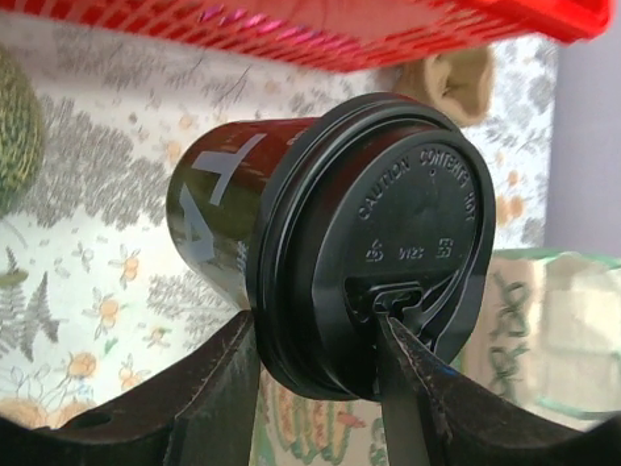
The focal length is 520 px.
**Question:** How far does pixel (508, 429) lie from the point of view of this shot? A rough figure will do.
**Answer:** about 7 cm

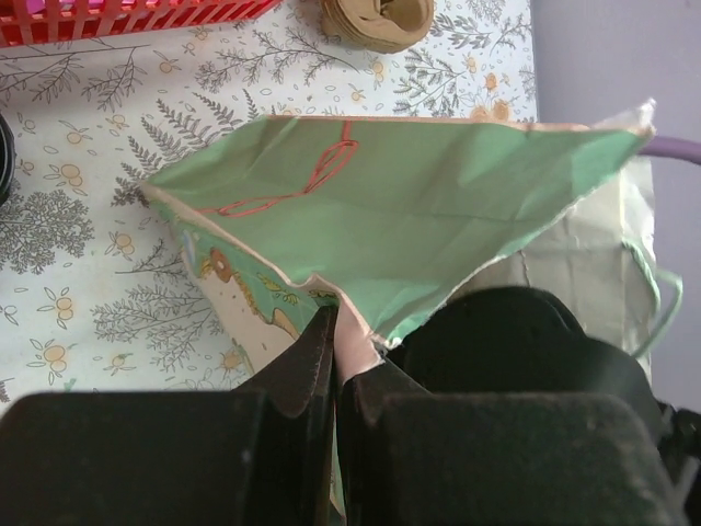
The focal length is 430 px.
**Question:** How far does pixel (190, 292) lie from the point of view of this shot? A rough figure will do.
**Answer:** about 36 cm

